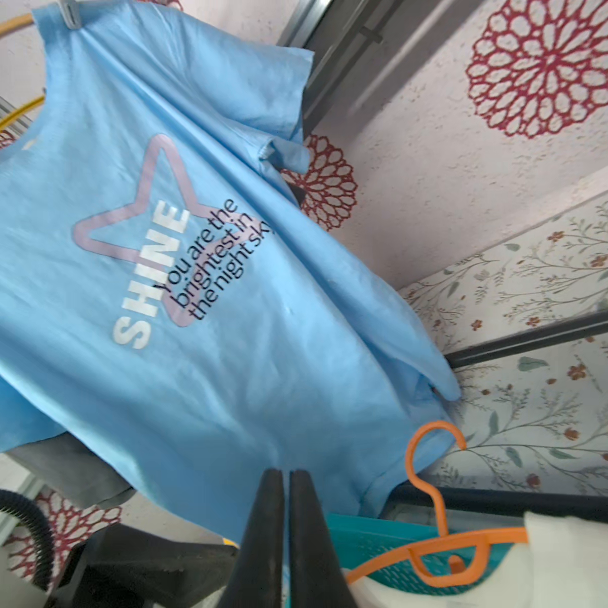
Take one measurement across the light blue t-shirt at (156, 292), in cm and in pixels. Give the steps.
Physical span ≈ 41.6 cm
Edge pixels: (117, 470), (214, 29)
Apparent span = √((214 − 117)² + (470 − 29)²) = 452 px
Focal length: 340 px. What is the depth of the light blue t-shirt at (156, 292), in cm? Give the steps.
Distance from the camera = focal length × physical span / apparent span = 340 × 41.6 / 452 = 31.3 cm
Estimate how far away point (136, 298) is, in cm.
33.8
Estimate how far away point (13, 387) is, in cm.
31.2
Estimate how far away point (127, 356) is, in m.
0.335
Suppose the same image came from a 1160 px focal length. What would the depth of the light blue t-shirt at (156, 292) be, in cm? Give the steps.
Distance from the camera = focal length × physical span / apparent span = 1160 × 41.6 / 452 = 106.8 cm
